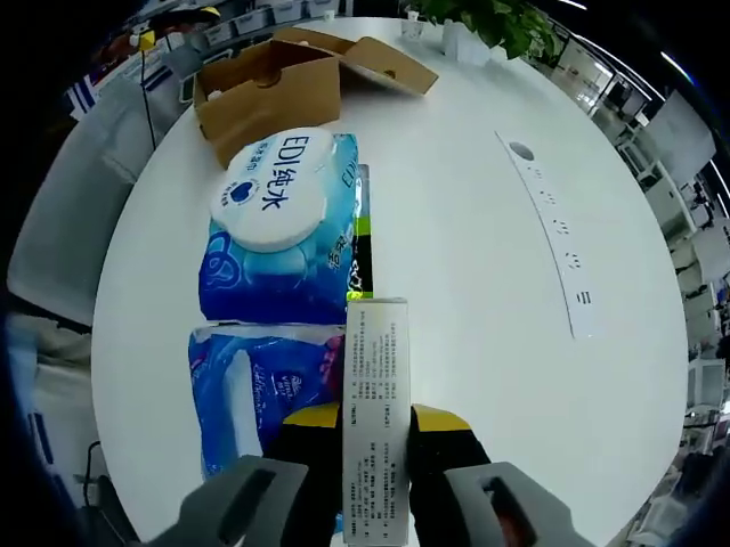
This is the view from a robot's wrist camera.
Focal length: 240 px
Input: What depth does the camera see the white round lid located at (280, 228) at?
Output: That's 10.8 centimetres.
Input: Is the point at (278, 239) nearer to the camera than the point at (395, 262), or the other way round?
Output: The point at (278, 239), I think.
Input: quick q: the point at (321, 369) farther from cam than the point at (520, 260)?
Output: no
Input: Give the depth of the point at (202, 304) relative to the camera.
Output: It's roughly 11.8 centimetres from the lens.
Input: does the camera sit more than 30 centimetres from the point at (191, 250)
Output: no
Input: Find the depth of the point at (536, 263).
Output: Approximately 19.3 centimetres.
